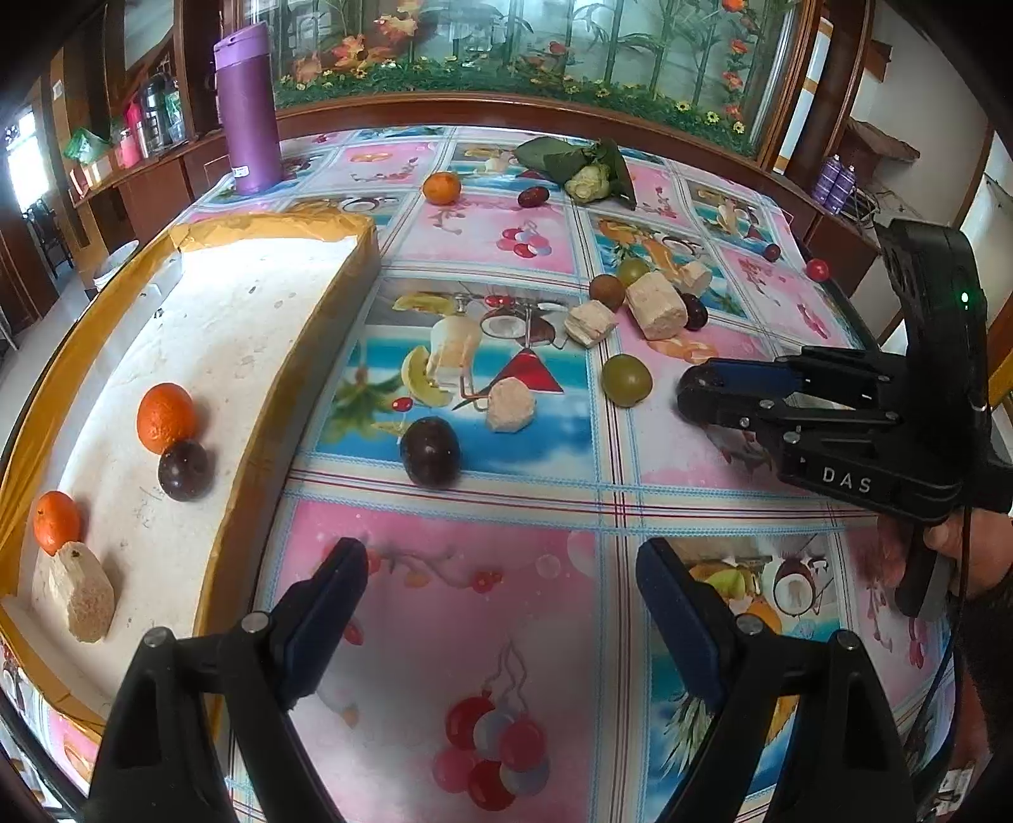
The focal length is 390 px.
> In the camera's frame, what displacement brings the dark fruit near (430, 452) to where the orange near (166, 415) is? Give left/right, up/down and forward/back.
left 4.9 inches, up 0.6 inches, back 0.5 inches
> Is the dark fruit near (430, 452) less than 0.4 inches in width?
no
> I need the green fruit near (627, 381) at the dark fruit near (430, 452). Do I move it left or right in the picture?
left
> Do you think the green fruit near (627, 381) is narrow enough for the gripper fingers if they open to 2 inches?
yes
